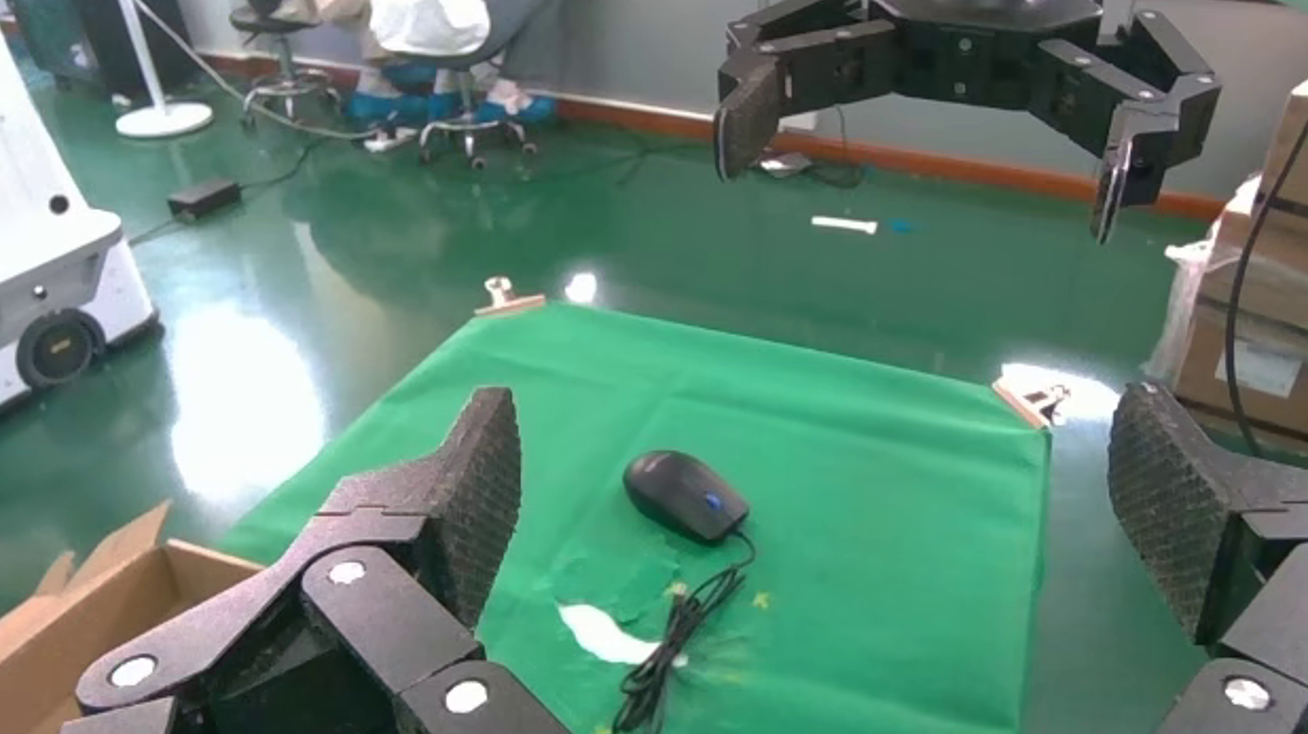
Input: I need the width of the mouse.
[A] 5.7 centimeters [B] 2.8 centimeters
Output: [A] 5.7 centimeters
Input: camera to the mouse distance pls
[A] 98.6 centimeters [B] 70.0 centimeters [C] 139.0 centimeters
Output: [B] 70.0 centimeters
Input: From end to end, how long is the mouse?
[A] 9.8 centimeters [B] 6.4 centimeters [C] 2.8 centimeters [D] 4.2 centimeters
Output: [A] 9.8 centimeters
